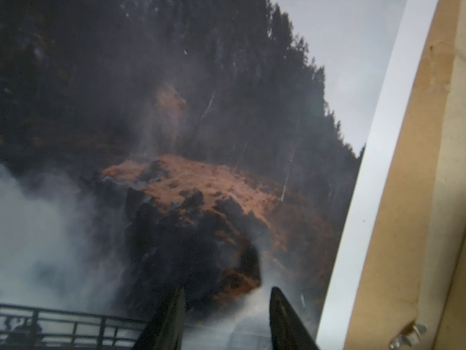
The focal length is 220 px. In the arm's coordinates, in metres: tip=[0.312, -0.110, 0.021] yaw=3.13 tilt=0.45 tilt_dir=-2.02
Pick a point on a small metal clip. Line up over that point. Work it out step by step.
Small metal clip: pixel (409, 337)
Spot straight below the gripper: (219, 290)
Gap right in the picture: about 0.110 m
Gap up in the picture: about -0.040 m
Picture right, in the arm's axes = (cos(yaw), sin(yaw)) = (cos(3.13), sin(3.13)) = (-1.000, 0.012)
Picture up, in the arm's axes = (-sin(yaw), cos(yaw)) = (-0.012, -1.000)
Move = gap right * picture right + gap up * picture up = 0.110 * (-1.000, 0.012) + (-0.040) * (-0.012, -1.000) = (-0.110, 0.041) m
New position = tip + move = (0.312, -0.110) + (-0.110, 0.041) = (0.202, -0.069) m
Distance to move = sqrt((-0.110)^2 + 0.041^2) = 0.117 m
Lined up before moving (within 0.02 m)? 0.117 >= 0.02, so no
